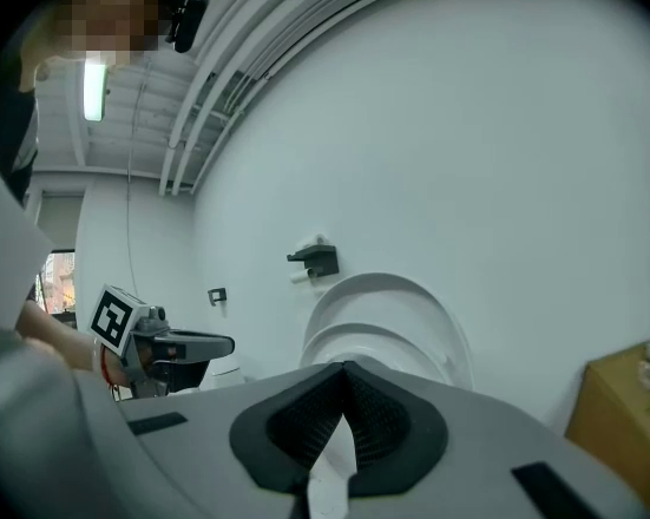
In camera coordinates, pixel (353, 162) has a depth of 603 mm.
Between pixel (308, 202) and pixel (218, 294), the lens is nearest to pixel (308, 202).
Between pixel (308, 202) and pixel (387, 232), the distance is 378 mm.
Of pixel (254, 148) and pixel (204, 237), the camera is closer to pixel (254, 148).
